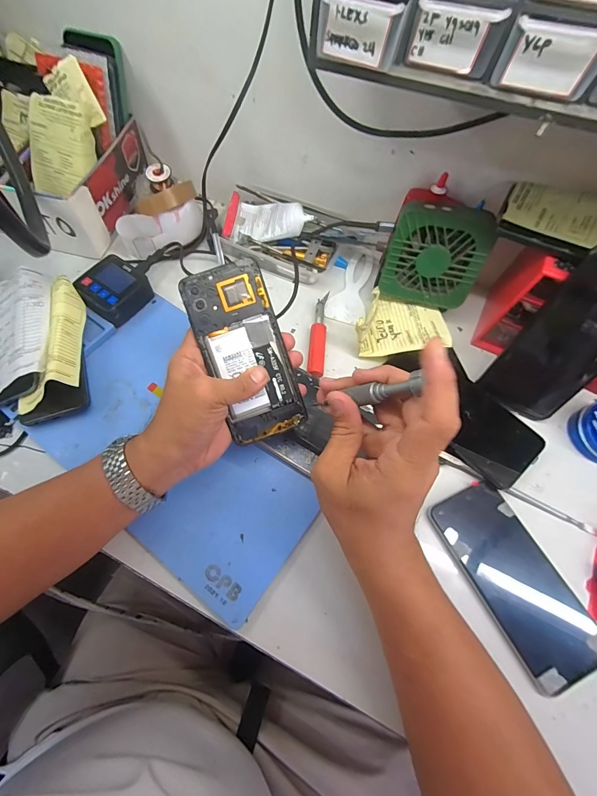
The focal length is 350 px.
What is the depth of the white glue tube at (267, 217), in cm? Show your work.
Edge pixels: (229, 202), (313, 219)
True size across the view ≈ 11.1 cm
Size in pixels = √((313 − 229)² + (219 − 202)²) = 86 px
Depth = focal length × true size ÷ size in pixels = 350 × 11.1 ÷ 86 = 45.2 cm
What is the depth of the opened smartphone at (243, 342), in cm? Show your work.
Edge pixels: (214, 267), (276, 434)
True size across the view ≈ 16.0 cm
Size in pixels = √((276 − 214)² + (434 − 267)²) = 178 px
Depth = focal length × true size ÷ size in pixels = 350 × 16.0 ÷ 178 = 31.5 cm
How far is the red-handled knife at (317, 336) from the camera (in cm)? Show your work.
Edge pixels: (326, 293), (320, 378)
True size across the view ≈ 10.4 cm
Size in pixels = √((326 − 320)² + (378 − 293)²) = 85 px
Depth = focal length × true size ÷ size in pixels = 350 × 10.4 ÷ 85 = 42.8 cm
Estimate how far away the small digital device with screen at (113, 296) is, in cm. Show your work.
Edge pixels: (95, 313), (144, 273)
True size across the view ≈ 7.8 cm
Size in pixels = √((144 − 95)² + (313 − 273)²) = 63 px
Depth = focal length × true size ÷ size in pixels = 350 × 7.8 ÷ 63 = 43.3 cm
